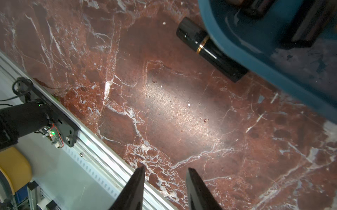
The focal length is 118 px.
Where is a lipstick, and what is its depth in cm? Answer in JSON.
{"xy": [210, 49], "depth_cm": 11.6}
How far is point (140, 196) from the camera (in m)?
0.082
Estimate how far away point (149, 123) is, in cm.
19.4
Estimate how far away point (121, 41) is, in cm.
16.7
